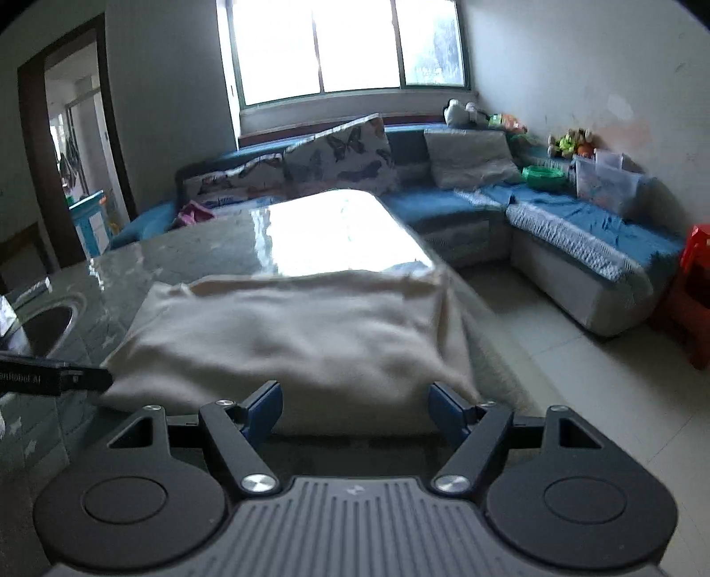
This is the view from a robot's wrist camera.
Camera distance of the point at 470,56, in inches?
84.7 inches
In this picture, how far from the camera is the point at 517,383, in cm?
19.0 centimetres
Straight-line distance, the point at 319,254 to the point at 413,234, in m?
0.122 metres
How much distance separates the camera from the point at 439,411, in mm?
111 millimetres
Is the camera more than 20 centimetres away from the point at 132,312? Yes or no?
yes
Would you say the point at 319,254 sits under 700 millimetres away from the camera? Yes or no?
yes
